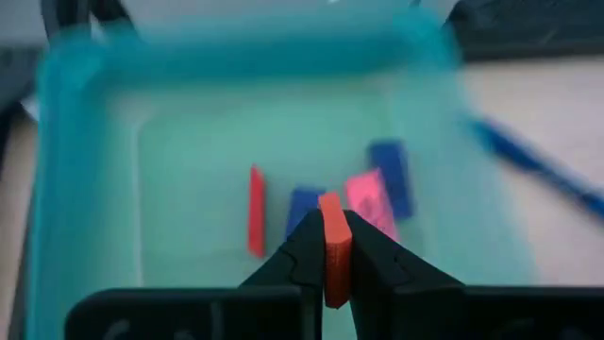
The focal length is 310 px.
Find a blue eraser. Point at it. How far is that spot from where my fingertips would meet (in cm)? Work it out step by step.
Where the fingertips would meet: at (332, 226), depth ≈ 11.0 cm
Blue eraser: at (387, 150), depth ≈ 19.2 cm
Forward = object depth - fingertip depth = 19.2 - 11.0 = 8.2 cm
Right of the fingertips ≈ 4.2 cm
Down from the fingertips ≈ -3.3 cm
Distance = √(forward² + right² + down²) = √(8.2² + 4.2² + (-3.3)²) = 9.8 cm
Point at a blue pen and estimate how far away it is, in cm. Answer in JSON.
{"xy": [511, 150], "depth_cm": 19.5}
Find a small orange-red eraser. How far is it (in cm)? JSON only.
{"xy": [338, 235], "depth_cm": 8.4}
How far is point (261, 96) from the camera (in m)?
0.206
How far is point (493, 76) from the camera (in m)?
0.217
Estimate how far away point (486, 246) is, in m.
0.184
